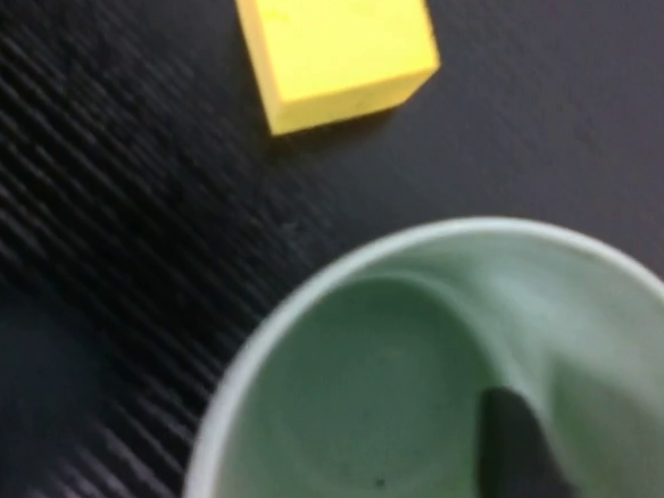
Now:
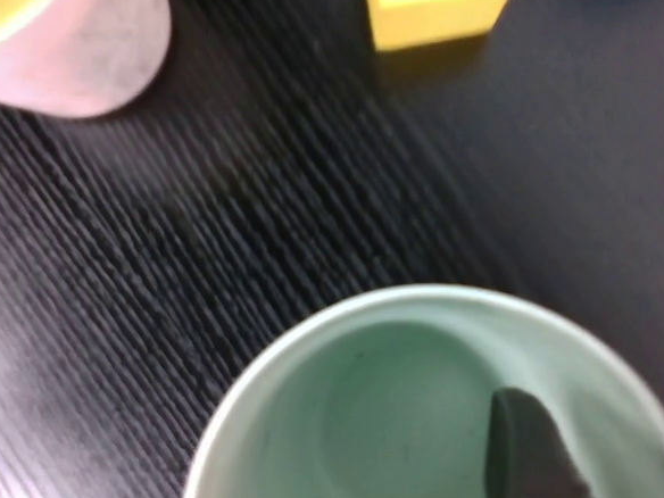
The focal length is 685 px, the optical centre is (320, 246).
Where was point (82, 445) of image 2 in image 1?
out of view
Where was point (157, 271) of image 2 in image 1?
out of view
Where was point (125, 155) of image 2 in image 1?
out of view
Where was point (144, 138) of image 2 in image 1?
out of view
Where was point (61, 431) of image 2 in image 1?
out of view
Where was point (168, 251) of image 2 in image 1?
out of view
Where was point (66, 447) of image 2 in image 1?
out of view
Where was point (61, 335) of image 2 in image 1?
out of view
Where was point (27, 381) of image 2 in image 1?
out of view
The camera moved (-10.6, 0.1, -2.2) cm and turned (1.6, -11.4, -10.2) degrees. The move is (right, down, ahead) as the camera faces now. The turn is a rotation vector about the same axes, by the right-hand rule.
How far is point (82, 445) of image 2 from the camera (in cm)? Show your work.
Match in image 1: out of view, so can't triangulate
Estimated depth ≈ 22.5 cm
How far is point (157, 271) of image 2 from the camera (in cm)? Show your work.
Match in image 1: out of view, so can't triangulate
Estimated depth ≈ 22.6 cm
